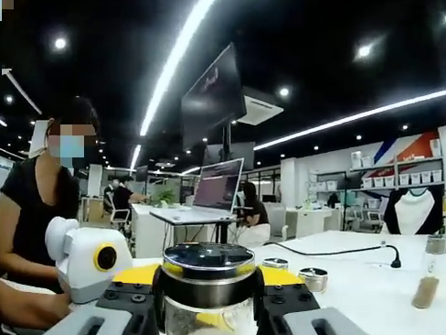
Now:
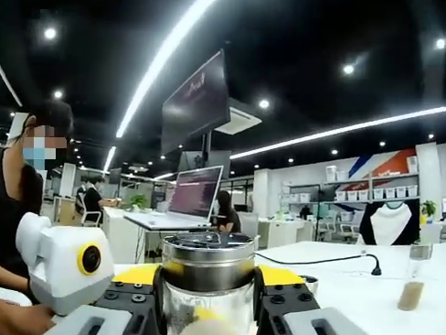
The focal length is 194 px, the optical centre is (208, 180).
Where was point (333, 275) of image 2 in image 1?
[353, 266]
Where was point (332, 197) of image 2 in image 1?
[358, 184]
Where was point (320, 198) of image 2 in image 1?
[347, 185]
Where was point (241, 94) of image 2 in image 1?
[262, 84]
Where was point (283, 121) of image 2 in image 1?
[305, 108]
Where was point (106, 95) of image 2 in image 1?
[126, 96]
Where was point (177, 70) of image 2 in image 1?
[194, 65]
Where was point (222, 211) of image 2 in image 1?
[248, 203]
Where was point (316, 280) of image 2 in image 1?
[326, 274]
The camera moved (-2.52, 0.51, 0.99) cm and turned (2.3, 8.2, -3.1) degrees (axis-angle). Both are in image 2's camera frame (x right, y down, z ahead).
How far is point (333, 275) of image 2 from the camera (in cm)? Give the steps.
Same point in image 1: (353, 266)
Lens distortion: too large to triangulate
Estimated depth ≈ 42.0 cm
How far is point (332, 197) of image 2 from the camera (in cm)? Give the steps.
Same point in image 1: (358, 184)
Lens distortion: too large to triangulate
Estimated depth ≈ 318.9 cm
